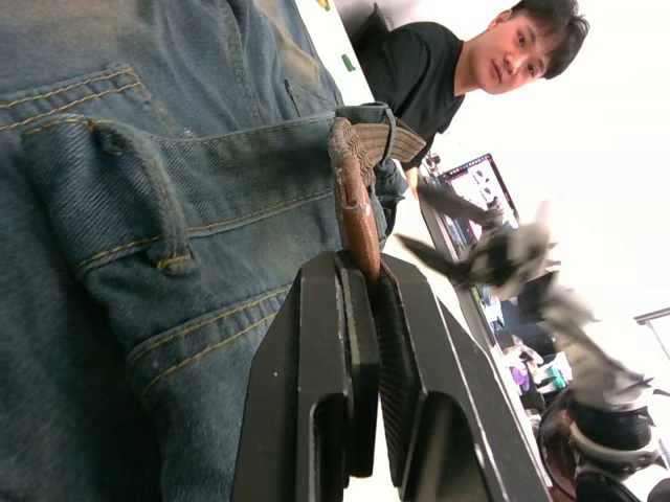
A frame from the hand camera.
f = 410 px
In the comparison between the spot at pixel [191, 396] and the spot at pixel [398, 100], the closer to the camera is the spot at pixel [191, 396].
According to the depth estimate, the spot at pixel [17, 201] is 109 mm from the camera.
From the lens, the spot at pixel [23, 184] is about 113 mm away.
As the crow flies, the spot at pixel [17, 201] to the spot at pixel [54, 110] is 35 mm.
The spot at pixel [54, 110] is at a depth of 126 mm.
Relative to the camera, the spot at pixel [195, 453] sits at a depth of 111 mm.
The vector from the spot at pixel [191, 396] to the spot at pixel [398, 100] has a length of 961 mm.
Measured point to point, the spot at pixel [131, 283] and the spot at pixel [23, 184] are 40 mm apart.
